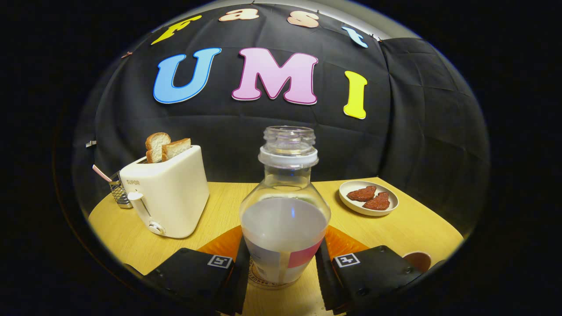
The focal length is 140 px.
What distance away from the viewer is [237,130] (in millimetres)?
498

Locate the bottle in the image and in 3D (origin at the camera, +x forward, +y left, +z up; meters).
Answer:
[285,211], at (0.080, 0.000, -0.032)

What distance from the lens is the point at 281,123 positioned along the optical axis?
21.02 inches

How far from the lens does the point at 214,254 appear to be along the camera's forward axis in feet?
0.22

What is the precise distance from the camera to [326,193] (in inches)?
17.22

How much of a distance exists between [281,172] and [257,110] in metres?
0.49

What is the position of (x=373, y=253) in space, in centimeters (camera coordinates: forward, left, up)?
(6.0, -5.7, -6.6)

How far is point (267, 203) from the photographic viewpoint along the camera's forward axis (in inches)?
3.26

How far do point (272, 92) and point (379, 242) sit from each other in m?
0.63

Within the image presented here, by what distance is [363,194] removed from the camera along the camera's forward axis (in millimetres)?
387

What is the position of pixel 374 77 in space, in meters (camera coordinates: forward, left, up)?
(0.586, -0.550, 0.607)

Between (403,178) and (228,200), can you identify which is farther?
(403,178)

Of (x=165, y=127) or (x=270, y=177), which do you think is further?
(x=165, y=127)

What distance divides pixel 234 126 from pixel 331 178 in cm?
51.8

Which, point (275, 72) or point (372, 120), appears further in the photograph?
point (372, 120)

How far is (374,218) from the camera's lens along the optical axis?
296mm

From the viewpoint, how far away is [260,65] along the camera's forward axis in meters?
0.43

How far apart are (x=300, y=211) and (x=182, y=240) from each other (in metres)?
0.27
